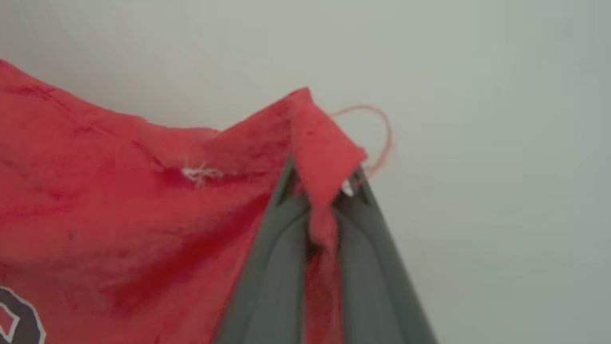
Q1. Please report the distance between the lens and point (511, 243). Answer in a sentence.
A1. The image puts point (511, 243) at a depth of 35.0 centimetres.

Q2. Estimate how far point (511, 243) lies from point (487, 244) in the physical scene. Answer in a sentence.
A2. Measured point to point, point (487, 244) and point (511, 243) are 2.0 centimetres apart.

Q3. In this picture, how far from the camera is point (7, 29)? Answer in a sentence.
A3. The camera is separated from point (7, 29) by 28.0 centimetres.

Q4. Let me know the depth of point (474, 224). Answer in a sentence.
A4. The camera sees point (474, 224) at a depth of 35.2 centimetres.

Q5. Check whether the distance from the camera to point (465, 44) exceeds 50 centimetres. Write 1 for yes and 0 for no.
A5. 0

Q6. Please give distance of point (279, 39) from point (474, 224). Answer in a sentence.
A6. As the crow flies, point (279, 39) to point (474, 224) is 23.9 centimetres.

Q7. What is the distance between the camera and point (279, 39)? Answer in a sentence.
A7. In this image, the depth of point (279, 39) is roughly 32.8 centimetres.

